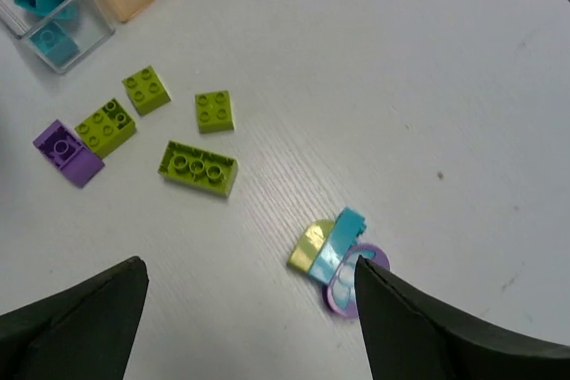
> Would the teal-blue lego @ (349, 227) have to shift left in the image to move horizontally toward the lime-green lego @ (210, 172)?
yes
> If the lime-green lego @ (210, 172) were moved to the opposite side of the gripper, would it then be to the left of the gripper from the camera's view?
no
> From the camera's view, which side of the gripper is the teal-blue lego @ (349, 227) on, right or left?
right
